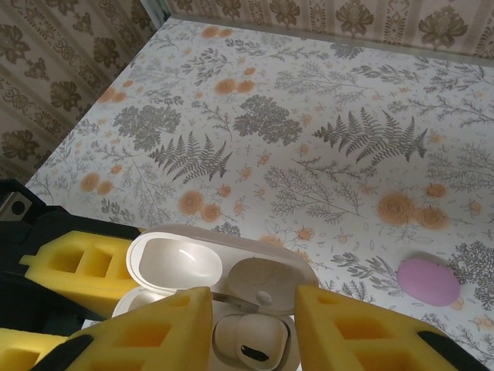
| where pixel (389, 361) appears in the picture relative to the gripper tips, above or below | below |
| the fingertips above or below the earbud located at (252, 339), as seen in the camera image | above |
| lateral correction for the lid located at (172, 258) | left |
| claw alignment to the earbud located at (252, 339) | 0.0 cm left, then 0.7 cm down |
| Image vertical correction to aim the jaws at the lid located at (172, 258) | up |
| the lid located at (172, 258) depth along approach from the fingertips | 0.6 cm |
